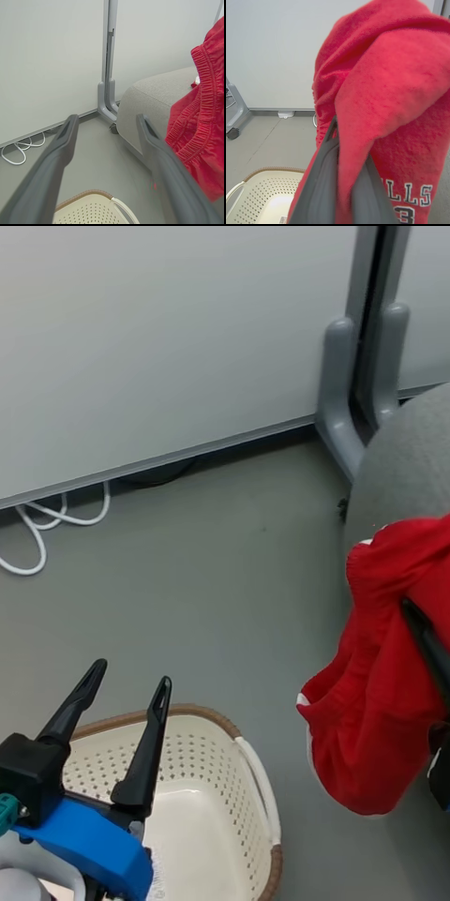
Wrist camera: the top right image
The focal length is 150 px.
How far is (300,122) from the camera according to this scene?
35.29 inches

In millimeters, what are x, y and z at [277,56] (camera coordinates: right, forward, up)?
(-280, 702, 254)

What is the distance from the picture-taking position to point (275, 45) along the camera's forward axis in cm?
66.9

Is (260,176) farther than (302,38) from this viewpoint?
No

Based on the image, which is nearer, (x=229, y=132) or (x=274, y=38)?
(x=274, y=38)

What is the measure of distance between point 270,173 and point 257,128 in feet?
1.608

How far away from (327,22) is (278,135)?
0.608 meters

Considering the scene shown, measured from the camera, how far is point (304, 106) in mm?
866

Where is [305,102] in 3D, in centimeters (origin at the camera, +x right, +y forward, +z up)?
(-18.4, 85.0, 5.1)

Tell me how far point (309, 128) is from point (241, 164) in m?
0.352

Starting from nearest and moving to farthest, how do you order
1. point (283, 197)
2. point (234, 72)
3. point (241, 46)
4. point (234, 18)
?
point (283, 197) < point (234, 18) < point (241, 46) < point (234, 72)

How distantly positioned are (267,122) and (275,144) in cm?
20.6

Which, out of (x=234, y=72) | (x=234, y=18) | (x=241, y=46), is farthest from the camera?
(x=234, y=72)

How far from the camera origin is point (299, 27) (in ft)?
1.995

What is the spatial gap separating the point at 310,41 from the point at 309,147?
48.1 centimetres

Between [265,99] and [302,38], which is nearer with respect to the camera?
[302,38]

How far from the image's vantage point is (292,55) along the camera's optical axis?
688mm

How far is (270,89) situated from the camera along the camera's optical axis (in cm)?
82.6

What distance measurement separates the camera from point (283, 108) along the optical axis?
2.960 feet

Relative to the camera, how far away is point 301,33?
2.036 ft

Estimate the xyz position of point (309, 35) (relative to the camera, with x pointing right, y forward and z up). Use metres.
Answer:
(-0.118, 0.622, 0.314)

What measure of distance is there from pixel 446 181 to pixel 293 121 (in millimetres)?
807

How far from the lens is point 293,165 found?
0.676 meters
